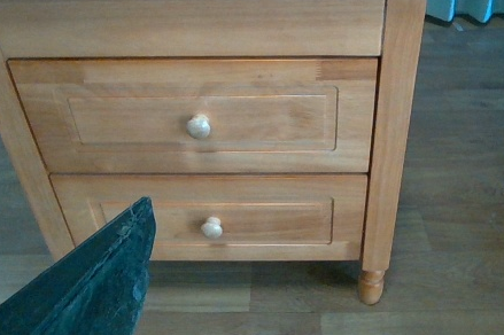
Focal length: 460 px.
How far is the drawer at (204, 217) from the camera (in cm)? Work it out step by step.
Real span: about 36.8 cm
Edges: (65, 217), (363, 218)
Apparent span = sqrt((363 - 65)^2 + (218 - 217)^2) = 298 px
Distance from the camera = focal length * real span / apparent span = 460 * 36.8 / 298 = 56.8 cm
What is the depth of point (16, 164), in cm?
51.8
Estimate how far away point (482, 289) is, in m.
0.688
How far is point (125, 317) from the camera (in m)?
0.087
